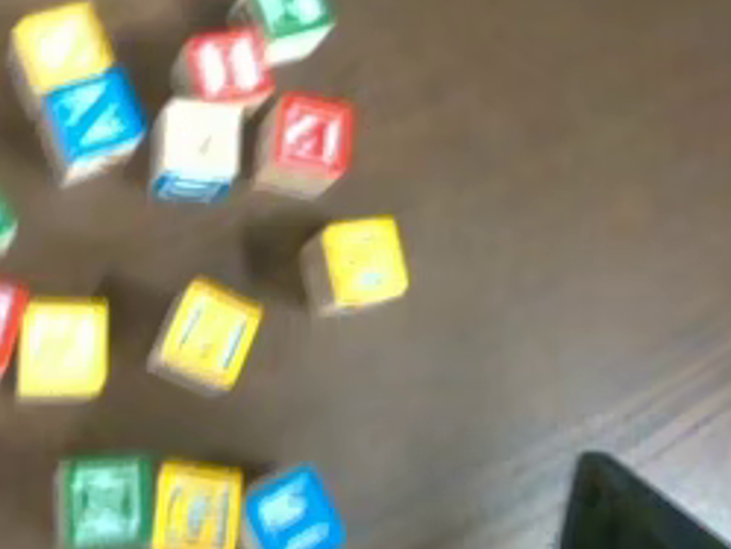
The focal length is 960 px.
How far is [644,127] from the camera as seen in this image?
19.70 inches

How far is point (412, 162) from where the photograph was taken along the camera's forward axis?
0.45m

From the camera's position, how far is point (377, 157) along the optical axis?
1.442 feet

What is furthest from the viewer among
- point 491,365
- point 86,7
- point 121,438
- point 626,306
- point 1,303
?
point 626,306

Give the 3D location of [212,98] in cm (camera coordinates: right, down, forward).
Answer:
(-6.2, -7.2, 38.2)

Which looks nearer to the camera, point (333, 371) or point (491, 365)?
point (333, 371)

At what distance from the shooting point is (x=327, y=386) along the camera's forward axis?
1.334 ft

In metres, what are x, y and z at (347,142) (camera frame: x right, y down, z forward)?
(-0.009, -0.060, 0.435)

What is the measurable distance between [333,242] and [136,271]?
0.266 feet

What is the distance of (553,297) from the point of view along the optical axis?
45.7 centimetres

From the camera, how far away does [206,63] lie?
0.38m

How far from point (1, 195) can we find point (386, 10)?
0.671ft

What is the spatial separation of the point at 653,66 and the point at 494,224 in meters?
0.13

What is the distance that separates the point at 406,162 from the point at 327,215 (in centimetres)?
4.8

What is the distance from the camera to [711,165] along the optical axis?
510 mm

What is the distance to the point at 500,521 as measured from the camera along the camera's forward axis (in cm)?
42.4

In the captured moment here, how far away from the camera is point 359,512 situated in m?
0.40

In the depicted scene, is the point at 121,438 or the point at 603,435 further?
the point at 603,435

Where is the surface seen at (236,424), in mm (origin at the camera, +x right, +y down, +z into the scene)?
(-53, 60, 388)

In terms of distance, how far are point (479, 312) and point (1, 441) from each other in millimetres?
213

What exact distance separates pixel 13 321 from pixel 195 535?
0.10 meters

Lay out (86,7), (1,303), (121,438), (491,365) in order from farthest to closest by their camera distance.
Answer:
1. (491,365)
2. (86,7)
3. (121,438)
4. (1,303)

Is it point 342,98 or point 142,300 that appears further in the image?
point 342,98
